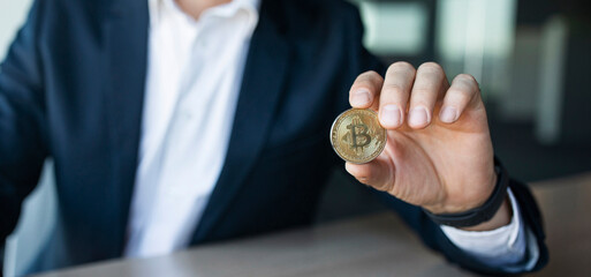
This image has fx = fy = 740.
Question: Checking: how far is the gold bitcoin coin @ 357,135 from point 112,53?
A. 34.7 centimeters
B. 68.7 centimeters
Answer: A.

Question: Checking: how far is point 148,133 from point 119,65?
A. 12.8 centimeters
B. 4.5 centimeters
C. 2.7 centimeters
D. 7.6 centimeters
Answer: D.

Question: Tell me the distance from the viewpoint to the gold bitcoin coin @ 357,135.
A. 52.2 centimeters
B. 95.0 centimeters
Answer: A.

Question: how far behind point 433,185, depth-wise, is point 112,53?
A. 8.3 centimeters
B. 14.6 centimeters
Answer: B.

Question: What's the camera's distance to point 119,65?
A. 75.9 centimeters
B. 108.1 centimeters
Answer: A.

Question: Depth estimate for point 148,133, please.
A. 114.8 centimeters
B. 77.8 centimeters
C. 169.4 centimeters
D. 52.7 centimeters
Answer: B.

